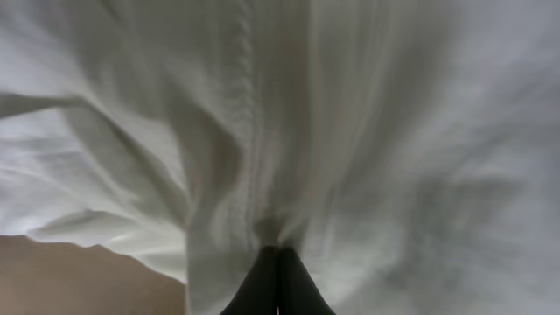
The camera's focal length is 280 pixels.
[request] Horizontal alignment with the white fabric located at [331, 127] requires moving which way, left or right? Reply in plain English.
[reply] From the hand's current position, the white fabric located at [331, 127] is to the right.
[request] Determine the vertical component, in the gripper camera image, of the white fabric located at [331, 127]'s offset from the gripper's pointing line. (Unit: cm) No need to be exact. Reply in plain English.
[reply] The TCP, moving up or down in the tool frame to center on the white fabric located at [331, 127], needs to go 4 centimeters up.
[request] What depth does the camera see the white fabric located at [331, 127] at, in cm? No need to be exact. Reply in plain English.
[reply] The range from the camera to the white fabric located at [331, 127] is 9 centimeters.
